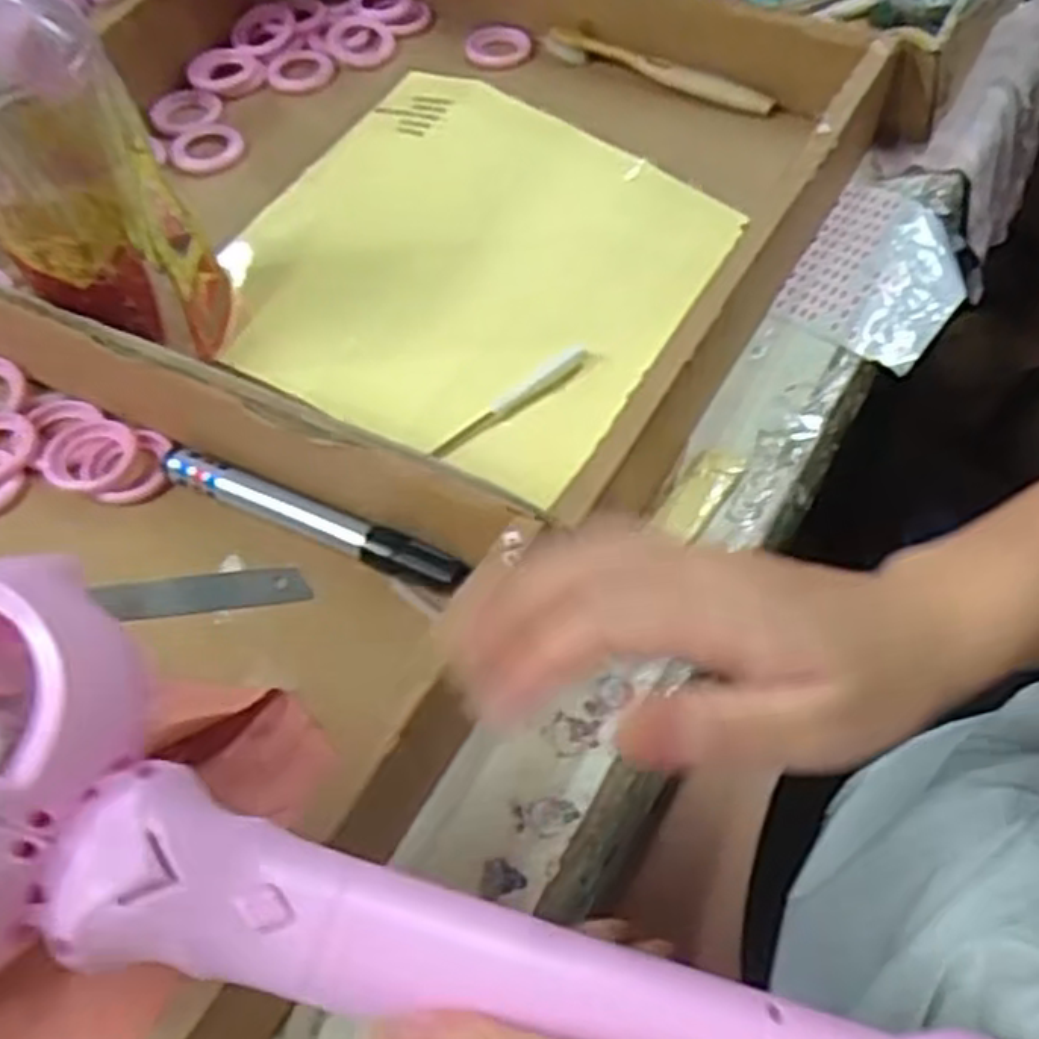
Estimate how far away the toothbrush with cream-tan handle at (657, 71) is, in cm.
57.7
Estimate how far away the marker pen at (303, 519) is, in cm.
41.2
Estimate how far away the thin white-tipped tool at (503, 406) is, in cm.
44.9
